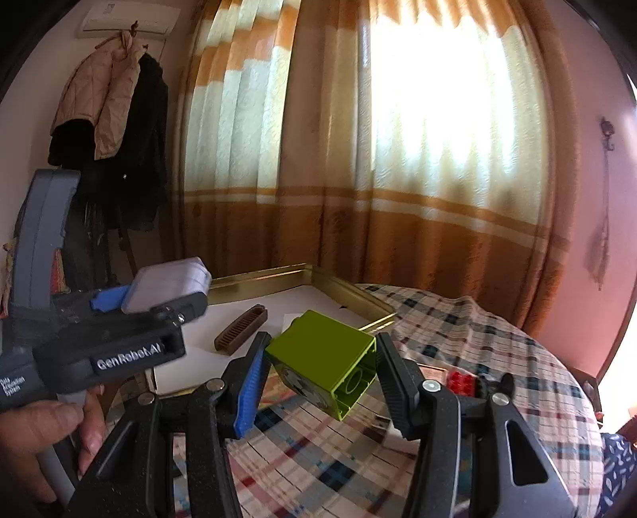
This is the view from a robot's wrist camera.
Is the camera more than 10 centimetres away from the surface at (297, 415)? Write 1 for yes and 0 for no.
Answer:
1
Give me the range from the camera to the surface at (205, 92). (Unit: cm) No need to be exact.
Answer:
101 centimetres
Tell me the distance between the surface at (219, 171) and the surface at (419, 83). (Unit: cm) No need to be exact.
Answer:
95 centimetres
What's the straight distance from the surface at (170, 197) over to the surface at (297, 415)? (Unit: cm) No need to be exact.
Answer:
161 centimetres
